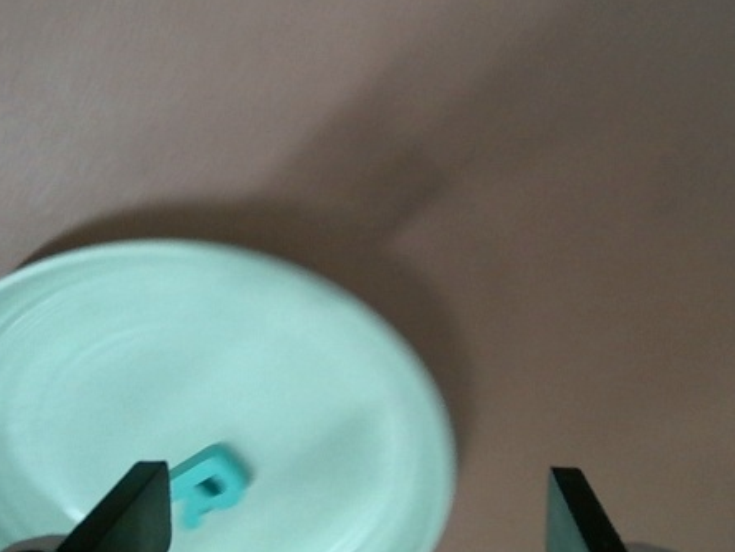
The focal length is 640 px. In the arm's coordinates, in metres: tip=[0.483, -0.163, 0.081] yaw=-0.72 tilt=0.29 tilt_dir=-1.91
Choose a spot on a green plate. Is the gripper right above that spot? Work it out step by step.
Green plate: pixel (104, 357)
Spot straight below the gripper: (349, 347)
Offset right in the picture ~ -0.089 m
Offset up in the picture ~ 0.002 m
Picture right, in the arm's axes = (cos(yaw), sin(yaw)) = (cos(-0.72), sin(-0.72)) = (0.752, -0.659)
Picture up, in the arm's axes = (-sin(yaw), cos(yaw)) = (0.659, 0.752)
Move = offset right * picture right + offset up * picture up = -0.089 * (0.752, -0.659) + 0.002 * (0.659, 0.752) = (-0.066, 0.060) m
New position = tip + move = (0.483, -0.163) + (-0.066, 0.060) = (0.417, -0.103) m
Distance to move = sqrt((-0.066)**2 + 0.060**2) = 0.089 m
Lined up (within 0.02 m)? 0.089 >= 0.02, so no
